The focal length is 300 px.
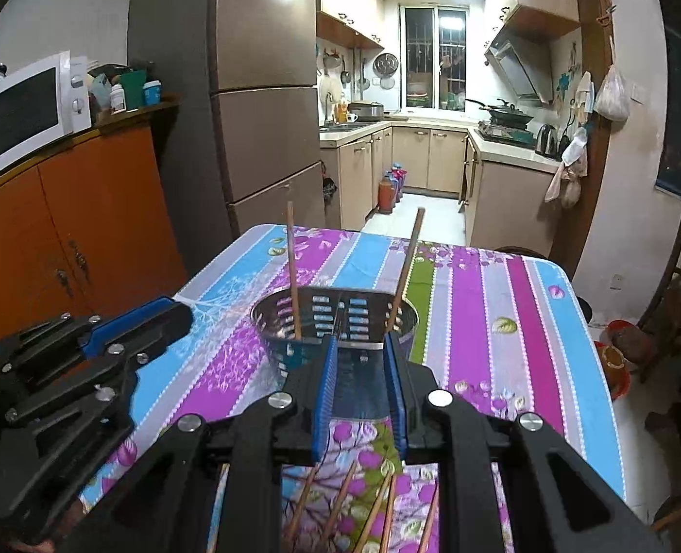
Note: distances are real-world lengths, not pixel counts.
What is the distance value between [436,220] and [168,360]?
2.494m

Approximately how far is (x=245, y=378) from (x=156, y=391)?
145 mm

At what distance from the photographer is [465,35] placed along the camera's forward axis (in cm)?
231.6

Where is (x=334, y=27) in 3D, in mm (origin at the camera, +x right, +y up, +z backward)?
(-87, 1934, -1725)

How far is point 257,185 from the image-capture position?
0.941 metres

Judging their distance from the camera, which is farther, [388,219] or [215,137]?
[388,219]

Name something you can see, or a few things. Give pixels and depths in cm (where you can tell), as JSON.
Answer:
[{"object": "tall fridge", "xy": [262, 97], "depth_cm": 82.8}, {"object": "orange cabinet", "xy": [92, 223]}, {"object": "perforated steel utensil holder", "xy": [276, 320], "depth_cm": 31.4}, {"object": "microwave", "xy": [24, 111]}]

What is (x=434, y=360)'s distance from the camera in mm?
386

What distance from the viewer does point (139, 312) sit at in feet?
0.426

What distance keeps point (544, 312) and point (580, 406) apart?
0.656 ft

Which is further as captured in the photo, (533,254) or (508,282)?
(533,254)

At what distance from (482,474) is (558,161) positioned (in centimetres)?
185.0

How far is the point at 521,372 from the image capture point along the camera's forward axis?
34.6 cm

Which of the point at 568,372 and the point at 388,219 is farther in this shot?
the point at 388,219

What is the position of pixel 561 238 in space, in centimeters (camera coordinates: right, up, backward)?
(122.7, 20.9, -132.2)

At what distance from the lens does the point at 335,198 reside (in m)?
1.809

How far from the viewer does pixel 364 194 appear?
89.12 inches

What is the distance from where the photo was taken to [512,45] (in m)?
1.299
